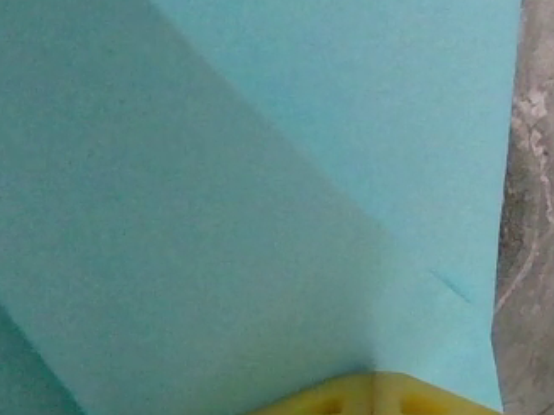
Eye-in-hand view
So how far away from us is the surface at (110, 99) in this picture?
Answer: 5.6 cm
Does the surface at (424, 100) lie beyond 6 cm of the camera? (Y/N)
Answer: Y
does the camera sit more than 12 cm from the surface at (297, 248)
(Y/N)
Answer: N
